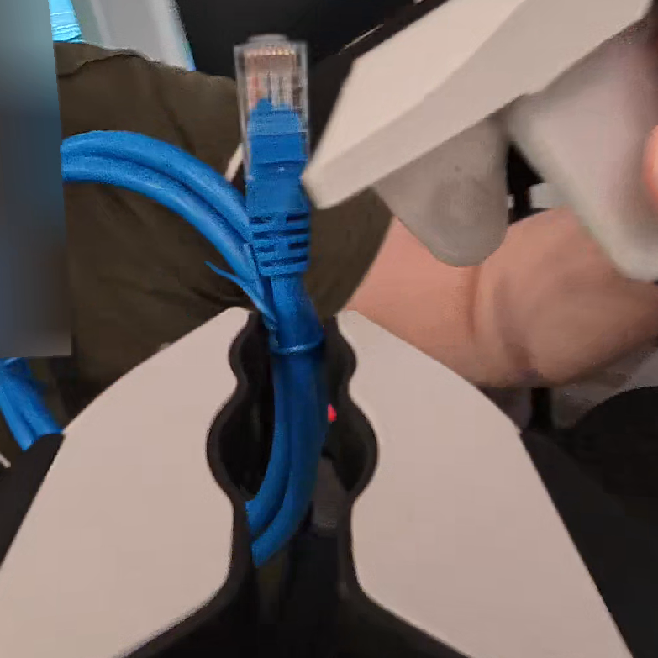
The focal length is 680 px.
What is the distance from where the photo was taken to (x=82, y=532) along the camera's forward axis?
7.8 cm

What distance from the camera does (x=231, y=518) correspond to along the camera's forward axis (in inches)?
3.16

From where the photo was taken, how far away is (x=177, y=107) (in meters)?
0.402

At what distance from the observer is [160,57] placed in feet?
10.138

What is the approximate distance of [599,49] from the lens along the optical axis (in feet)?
0.363

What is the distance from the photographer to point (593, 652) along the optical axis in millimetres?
66
